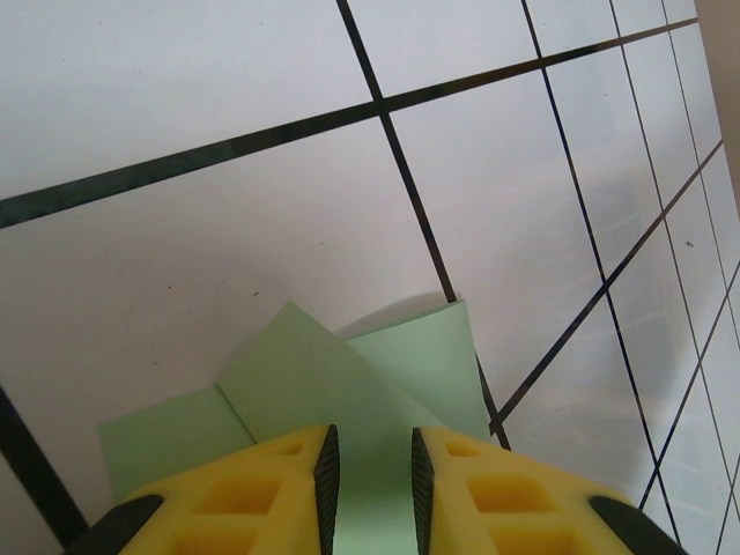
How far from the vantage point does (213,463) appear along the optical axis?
7.3cm

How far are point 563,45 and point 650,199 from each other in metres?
0.108

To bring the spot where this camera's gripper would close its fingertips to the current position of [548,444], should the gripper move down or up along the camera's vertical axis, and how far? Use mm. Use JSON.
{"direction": "down", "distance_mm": 24}

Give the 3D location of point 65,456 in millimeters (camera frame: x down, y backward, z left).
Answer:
(27, -70, 47)

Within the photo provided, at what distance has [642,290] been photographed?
234 mm

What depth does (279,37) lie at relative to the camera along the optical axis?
10.3 cm

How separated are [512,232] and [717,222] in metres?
0.292

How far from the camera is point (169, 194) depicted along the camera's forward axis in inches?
3.31

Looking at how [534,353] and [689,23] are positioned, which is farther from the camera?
[689,23]

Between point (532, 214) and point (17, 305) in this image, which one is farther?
point (532, 214)

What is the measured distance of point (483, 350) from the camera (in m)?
0.142

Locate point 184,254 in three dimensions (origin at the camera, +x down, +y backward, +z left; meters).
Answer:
(-0.005, -0.085, 0.034)

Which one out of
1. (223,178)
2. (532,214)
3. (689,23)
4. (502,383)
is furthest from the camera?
(689,23)

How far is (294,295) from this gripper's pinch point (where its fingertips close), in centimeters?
3.6

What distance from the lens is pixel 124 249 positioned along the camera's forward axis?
0.078 m

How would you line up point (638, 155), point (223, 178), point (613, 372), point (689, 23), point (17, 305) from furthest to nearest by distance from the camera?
point (689, 23) > point (638, 155) > point (613, 372) > point (223, 178) > point (17, 305)

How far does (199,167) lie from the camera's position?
0.088 m

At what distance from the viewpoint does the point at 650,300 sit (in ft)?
0.789

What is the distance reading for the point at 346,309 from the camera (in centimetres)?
10.8

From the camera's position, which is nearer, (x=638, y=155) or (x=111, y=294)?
(x=111, y=294)

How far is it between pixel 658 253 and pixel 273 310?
0.243m

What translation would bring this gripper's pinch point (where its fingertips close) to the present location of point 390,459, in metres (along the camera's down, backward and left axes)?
(0.008, -0.014, -0.004)

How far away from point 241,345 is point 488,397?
8.4cm

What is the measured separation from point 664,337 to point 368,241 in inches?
8.50

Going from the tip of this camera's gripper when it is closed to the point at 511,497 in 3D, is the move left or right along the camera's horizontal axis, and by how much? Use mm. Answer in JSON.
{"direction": "right", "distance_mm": 21}

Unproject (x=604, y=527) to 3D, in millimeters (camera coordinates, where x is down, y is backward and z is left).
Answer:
(31, -56, -29)

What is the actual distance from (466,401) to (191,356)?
7.9cm
